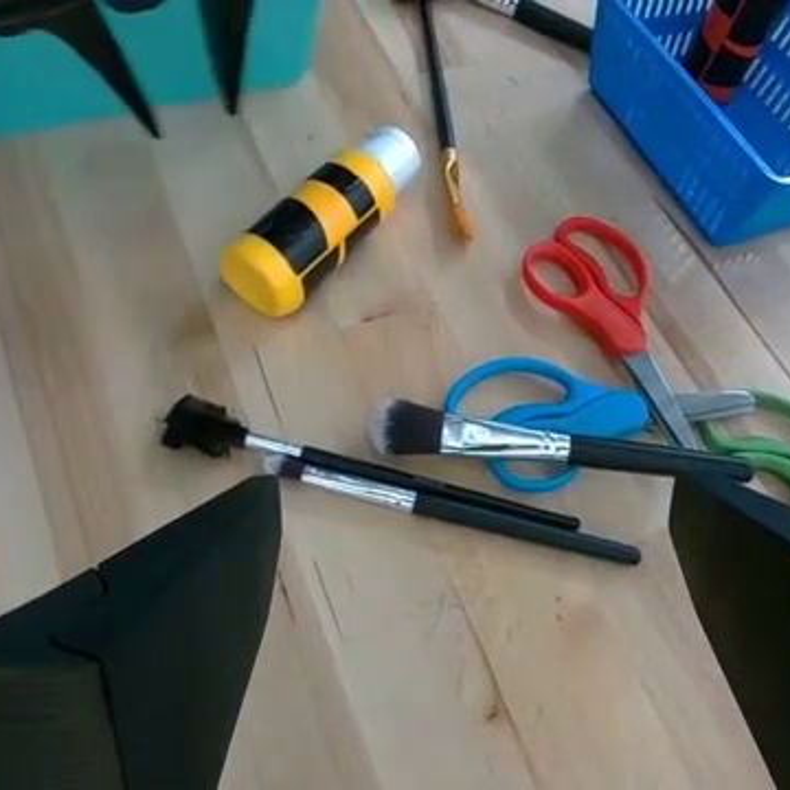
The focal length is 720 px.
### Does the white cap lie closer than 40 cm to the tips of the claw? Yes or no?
yes

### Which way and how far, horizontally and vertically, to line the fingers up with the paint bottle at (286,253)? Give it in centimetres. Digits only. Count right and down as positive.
[-6.5, -0.9]

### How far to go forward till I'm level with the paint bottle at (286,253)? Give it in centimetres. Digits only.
17.6

